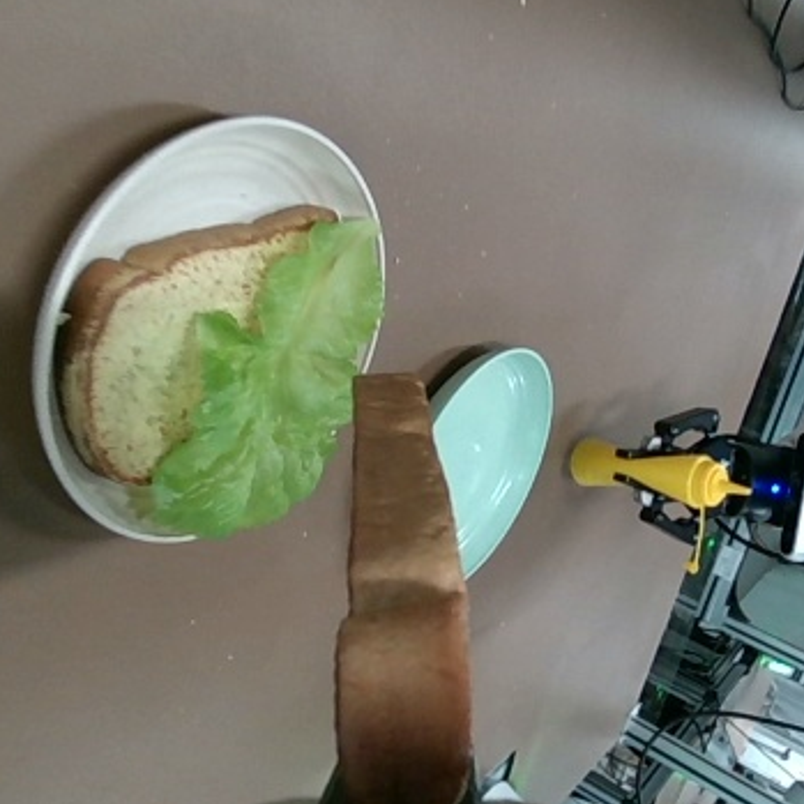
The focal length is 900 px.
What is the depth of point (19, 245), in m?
0.331
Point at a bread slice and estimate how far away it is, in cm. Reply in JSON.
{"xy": [404, 713], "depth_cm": 11.6}
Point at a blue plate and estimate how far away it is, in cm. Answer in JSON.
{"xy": [491, 408], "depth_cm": 69.5}
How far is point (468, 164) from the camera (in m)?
0.560
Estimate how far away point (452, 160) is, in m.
0.542
